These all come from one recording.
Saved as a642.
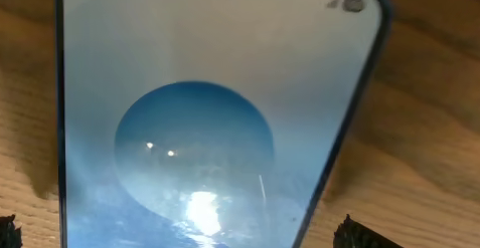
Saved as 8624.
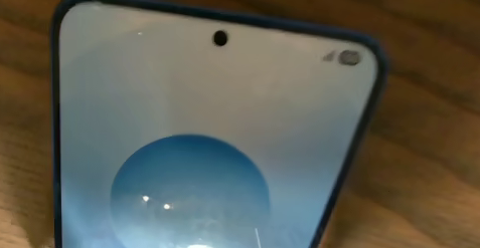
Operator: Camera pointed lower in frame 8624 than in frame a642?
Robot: no
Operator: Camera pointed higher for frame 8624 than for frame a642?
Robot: yes
